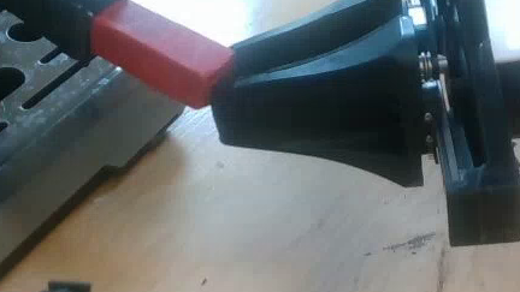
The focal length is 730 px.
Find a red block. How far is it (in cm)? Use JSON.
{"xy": [160, 57], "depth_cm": 24.7}
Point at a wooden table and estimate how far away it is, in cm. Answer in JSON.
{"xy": [287, 291], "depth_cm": 37.1}
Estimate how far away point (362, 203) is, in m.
0.426
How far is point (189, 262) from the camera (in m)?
0.373
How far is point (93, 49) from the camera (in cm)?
26.1
